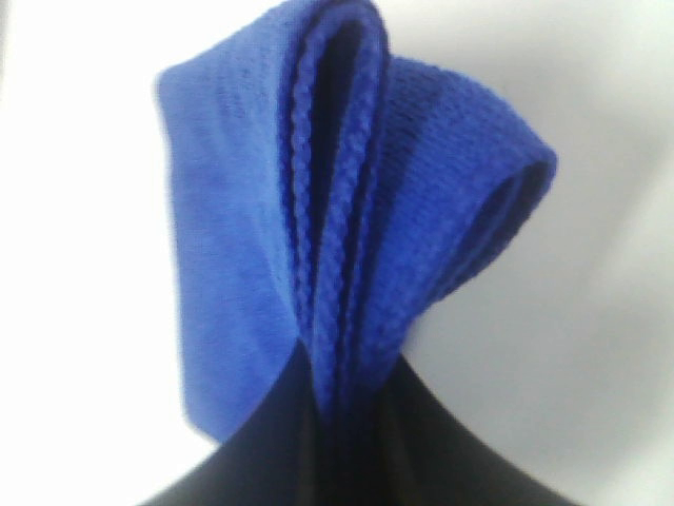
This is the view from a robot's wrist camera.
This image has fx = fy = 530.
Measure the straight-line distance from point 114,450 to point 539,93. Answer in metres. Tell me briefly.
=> Straight-line distance, point 114,450 to point 539,93: 0.28 m.
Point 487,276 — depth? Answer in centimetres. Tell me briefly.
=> Point 487,276 sits 18 cm from the camera.
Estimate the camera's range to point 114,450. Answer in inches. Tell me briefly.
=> Point 114,450 sits 12 in from the camera.
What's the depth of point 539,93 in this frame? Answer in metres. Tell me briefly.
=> The camera is separated from point 539,93 by 0.17 m.
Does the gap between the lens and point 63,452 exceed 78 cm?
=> No.
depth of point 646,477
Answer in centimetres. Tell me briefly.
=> Relative to the camera, point 646,477 sits at a depth of 17 cm.
